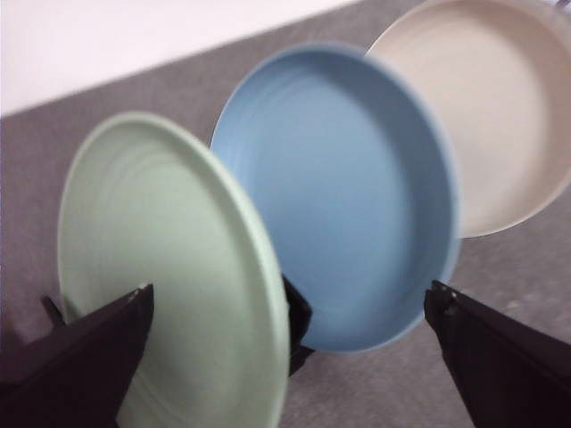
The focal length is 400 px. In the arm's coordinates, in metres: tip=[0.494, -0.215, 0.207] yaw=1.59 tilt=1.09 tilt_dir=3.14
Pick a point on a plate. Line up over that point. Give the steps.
Plate: pixel (335, 152)
Spot straight below the gripper: (289, 352)
Error right in the image: about 0.033 m
Error up in the image: about 0.149 m
Image right, in the arm's axes = (cos(yaw), sin(yaw)) = (cos(1.59), sin(1.59)) = (-0.019, 1.000)
Image up, in the arm's axes = (-sin(yaw), cos(yaw)) = (-1.000, -0.019)
Move = error right * image right + error up * image up = 0.033 * (-0.019, 1.000) + 0.149 * (-1.000, -0.019) = (-0.150, 0.030) m
Target = tip + move = (0.494, -0.215) + (-0.150, 0.030) = (0.344, -0.185) m
Distance to move = sqrt((-0.150)^2 + 0.030^2) = 0.153 m
Lined up before moving (within 0.02 m)? 0.153 >= 0.02, so no
